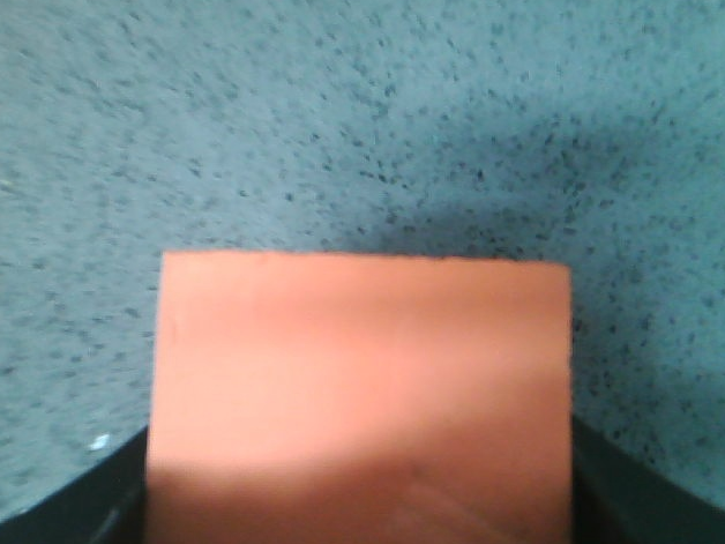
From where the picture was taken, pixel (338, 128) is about 7 in away.
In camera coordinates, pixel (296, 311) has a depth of 3 in.
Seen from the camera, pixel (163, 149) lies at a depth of 7 in.
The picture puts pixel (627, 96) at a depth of 7 in.
